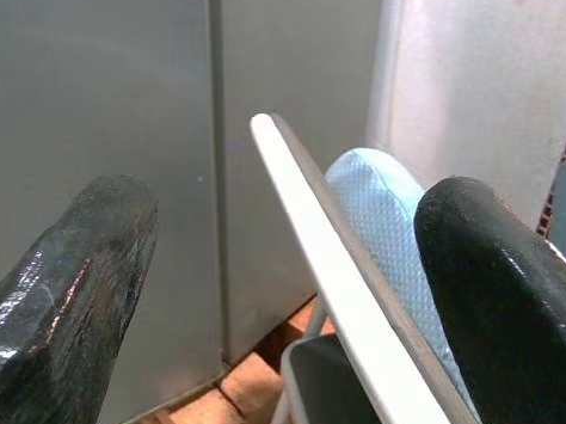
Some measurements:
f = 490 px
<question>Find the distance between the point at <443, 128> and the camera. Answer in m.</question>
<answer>Around 0.801 m.</answer>
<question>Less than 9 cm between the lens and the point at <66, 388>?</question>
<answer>yes</answer>
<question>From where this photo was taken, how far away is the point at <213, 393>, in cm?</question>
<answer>Its depth is about 79.3 cm.</answer>
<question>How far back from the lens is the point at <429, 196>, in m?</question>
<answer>Its depth is about 0.100 m.</answer>
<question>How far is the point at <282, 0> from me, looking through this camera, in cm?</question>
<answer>57.0 cm or so.</answer>
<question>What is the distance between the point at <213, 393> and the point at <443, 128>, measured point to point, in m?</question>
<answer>That's roughly 0.574 m.</answer>
